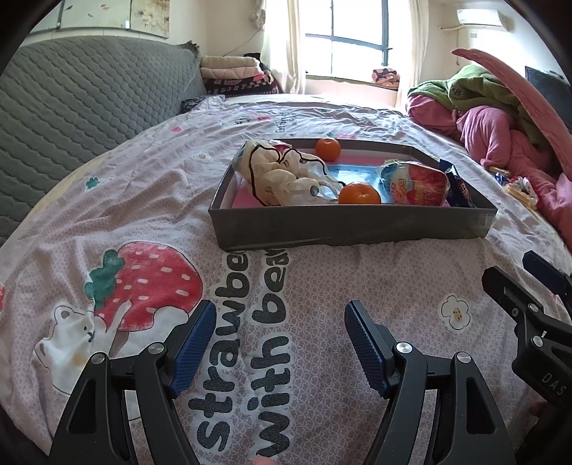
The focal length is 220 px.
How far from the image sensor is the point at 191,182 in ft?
0.911

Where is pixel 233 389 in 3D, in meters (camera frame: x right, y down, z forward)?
(-0.025, 0.074, 0.095)

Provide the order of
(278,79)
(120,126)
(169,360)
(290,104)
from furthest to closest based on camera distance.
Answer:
(278,79) → (290,104) → (120,126) → (169,360)

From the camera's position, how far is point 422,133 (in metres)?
0.549

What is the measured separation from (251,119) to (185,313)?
590 mm

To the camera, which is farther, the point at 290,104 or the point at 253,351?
the point at 290,104

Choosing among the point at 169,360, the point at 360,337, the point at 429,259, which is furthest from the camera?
the point at 429,259

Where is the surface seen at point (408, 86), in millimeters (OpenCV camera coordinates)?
(1591, -2016, 1914)

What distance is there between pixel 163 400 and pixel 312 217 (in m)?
0.144

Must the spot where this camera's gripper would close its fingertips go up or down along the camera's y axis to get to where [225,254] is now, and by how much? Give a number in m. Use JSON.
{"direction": "up", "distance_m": 0.028}

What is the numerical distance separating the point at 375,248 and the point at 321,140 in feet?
0.716

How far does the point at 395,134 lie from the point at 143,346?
66.8 cm

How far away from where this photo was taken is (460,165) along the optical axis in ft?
1.224

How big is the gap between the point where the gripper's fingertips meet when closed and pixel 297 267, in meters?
0.035

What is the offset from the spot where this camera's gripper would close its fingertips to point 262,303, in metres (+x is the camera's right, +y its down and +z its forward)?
(-0.012, 0.002, 0.006)

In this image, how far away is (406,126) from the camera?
0.596 m

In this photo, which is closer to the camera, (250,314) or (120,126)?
(250,314)

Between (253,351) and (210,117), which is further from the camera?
(210,117)

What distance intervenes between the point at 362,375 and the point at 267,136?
0.477m

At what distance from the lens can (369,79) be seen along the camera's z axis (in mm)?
2163

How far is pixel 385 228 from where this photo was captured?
6.63 inches

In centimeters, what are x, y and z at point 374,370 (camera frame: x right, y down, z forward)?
(3.5, 4.8, 6.9)

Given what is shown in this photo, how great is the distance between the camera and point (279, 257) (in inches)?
6.48

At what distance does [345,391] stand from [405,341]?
51 mm

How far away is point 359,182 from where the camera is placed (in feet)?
0.595

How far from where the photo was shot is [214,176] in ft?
0.937

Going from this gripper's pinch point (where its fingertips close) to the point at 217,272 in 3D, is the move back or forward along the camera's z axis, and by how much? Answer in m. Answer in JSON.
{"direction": "forward", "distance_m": 0.021}
